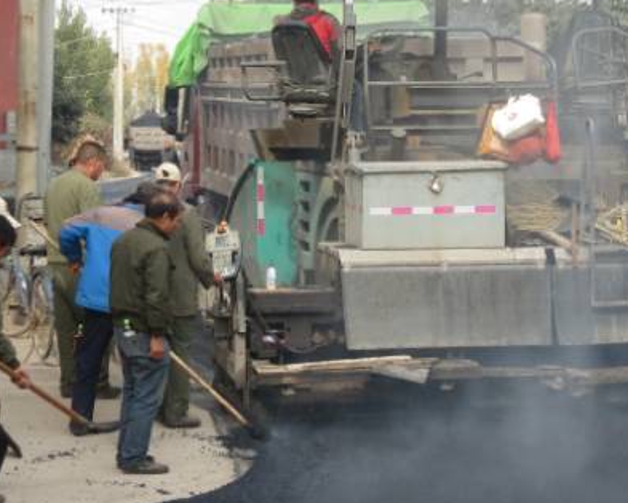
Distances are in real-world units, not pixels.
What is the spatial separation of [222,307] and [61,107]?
19524 millimetres

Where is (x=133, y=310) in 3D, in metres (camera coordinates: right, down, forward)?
(-0.95, 0.31, 8.35)

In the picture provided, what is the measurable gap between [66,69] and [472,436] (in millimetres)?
25337

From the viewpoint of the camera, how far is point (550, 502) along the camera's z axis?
7415 mm

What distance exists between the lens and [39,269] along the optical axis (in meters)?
13.2

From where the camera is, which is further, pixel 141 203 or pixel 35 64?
pixel 35 64

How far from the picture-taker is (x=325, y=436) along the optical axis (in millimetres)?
9204

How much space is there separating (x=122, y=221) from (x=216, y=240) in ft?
1.95

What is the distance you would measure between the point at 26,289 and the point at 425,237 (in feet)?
21.2

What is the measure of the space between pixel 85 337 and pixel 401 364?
232 cm

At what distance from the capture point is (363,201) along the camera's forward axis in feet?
27.5

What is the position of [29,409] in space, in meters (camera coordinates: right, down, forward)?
(-1.84, 1.02, 10.43)

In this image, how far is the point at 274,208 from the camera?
1027 cm

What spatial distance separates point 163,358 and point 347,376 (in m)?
0.98

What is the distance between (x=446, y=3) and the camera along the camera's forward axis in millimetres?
10111

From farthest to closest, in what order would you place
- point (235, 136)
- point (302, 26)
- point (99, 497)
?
point (235, 136), point (302, 26), point (99, 497)

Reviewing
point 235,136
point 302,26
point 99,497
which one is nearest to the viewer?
point 99,497

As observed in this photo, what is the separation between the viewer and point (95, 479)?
833 centimetres

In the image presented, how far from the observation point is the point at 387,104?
9.20 m

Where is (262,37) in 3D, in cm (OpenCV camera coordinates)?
(-42, -175, 1279)

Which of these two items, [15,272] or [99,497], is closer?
[99,497]

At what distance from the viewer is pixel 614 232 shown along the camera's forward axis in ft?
27.9

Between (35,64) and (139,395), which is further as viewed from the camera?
(35,64)
